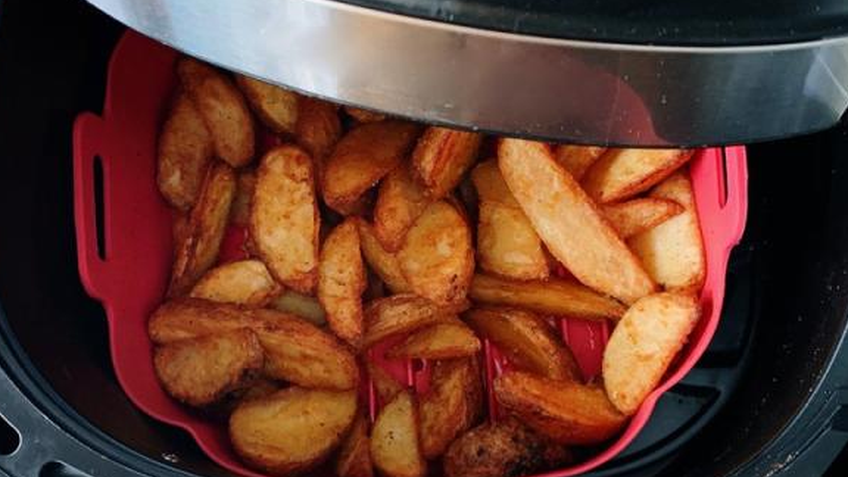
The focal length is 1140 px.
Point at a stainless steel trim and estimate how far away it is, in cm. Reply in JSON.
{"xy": [454, 52], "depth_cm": 22.9}
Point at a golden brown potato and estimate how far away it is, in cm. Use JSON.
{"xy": [543, 296], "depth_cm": 35.0}
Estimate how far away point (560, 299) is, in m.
0.35
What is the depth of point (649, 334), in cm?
31.7
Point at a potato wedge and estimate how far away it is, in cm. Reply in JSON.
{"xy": [570, 221], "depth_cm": 32.8}
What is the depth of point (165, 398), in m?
0.33
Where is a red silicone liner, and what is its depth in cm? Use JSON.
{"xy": [145, 268], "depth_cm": 34.7}
